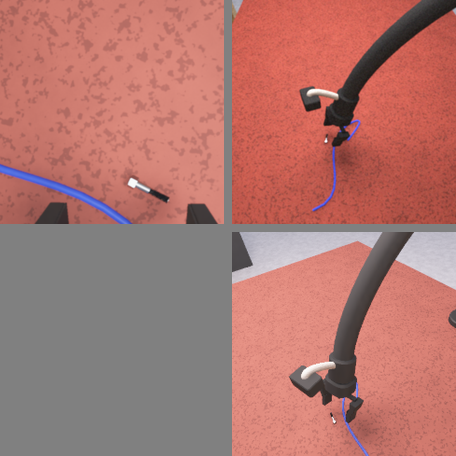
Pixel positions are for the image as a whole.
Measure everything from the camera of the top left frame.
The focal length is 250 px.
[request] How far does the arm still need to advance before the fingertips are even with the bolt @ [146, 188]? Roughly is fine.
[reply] About 3 centimetres.
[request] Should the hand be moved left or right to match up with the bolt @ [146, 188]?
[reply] Right.
